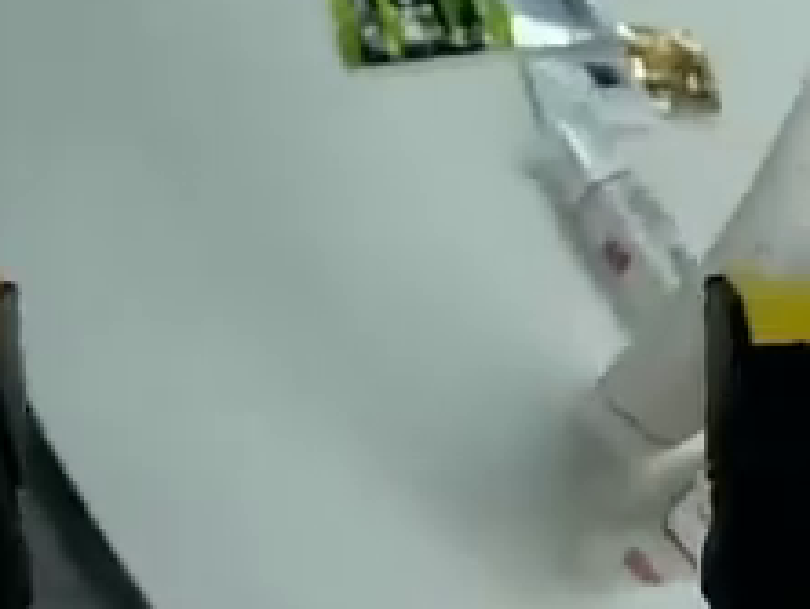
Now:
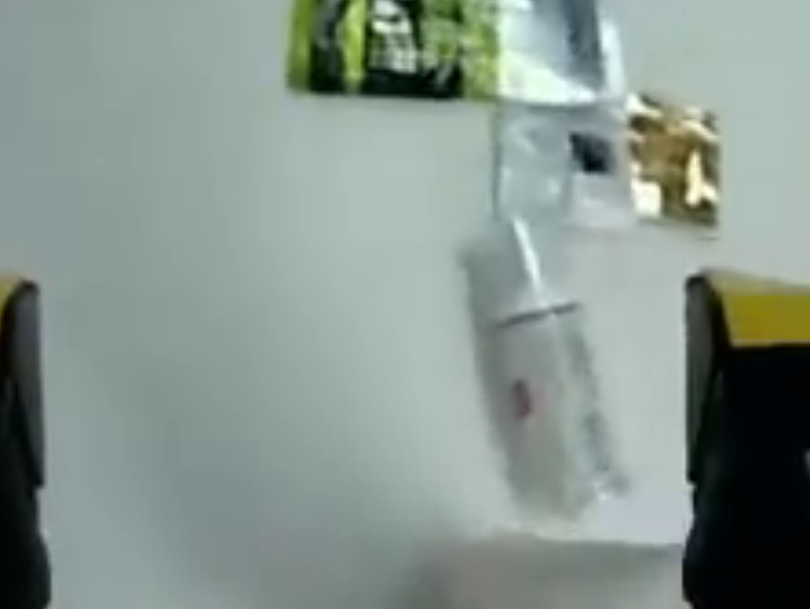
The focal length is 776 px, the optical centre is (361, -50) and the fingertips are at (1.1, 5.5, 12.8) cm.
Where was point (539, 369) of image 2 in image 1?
[619, 227]
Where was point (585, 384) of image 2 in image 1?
[663, 227]
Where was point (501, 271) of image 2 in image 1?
[563, 170]
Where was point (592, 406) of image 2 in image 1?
[674, 240]
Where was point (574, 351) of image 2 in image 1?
[644, 206]
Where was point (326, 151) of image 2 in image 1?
[382, 104]
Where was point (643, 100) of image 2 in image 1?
[633, 31]
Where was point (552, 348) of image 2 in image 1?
[617, 207]
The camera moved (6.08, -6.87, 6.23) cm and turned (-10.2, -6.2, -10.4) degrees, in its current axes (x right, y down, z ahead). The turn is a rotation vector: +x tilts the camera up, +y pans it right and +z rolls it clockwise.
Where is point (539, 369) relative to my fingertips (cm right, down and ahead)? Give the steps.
In image 1: (619, 227)
Lens distortion: too large to triangulate
Estimated depth ≈ 24.4 cm
Right of the camera ≈ 6.4 cm
Down from the camera ≈ 15.1 cm
Offset = (right, down, depth) − fingertips = (6.4, 15.1, 24.4) − (1.1, 5.5, 12.8) = (5.3, 9.6, 11.6) cm
Would closing now pinch that exact spot? no
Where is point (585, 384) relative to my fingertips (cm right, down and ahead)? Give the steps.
In image 1: (663, 227)
Lens distortion: too large to triangulate
Estimated depth ≈ 23.9 cm
Right of the camera ≈ 8.1 cm
Down from the camera ≈ 15.7 cm
Offset = (right, down, depth) − fingertips = (8.1, 15.7, 23.9) − (1.1, 5.5, 12.8) = (7.0, 10.2, 11.1) cm
Would closing now pinch that exact spot? no
